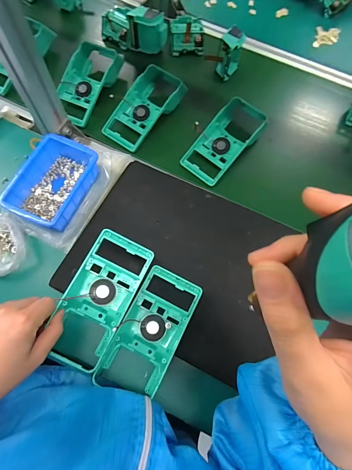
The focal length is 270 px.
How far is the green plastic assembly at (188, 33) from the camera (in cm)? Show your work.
Endpoints: (185, 14), (185, 54)
Actual size ≈ 9.1 cm
Size in pixels = 54 - 14 = 40 px
Distance from the camera = focal length · actual size / size in pixels = 270 · 9.1 / 40 = 61.4 cm
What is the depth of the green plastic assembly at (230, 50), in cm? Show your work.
Endpoints: (236, 26), (222, 80)
Actual size ≈ 12.2 cm
Size in pixels = √((236 - 222)² + (80 - 26)²) = 56 px
Distance from the camera = focal length · actual size / size in pixels = 270 · 12.2 / 56 = 58.8 cm
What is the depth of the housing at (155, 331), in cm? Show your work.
Endpoints: (195, 284), (145, 393)
Actual size ≈ 16.6 cm
Size in pixels = √((195 - 145)² + (393 - 284)²) = 120 px
Distance from the camera = focal length · actual size / size in pixels = 270 · 16.6 / 120 = 37.4 cm
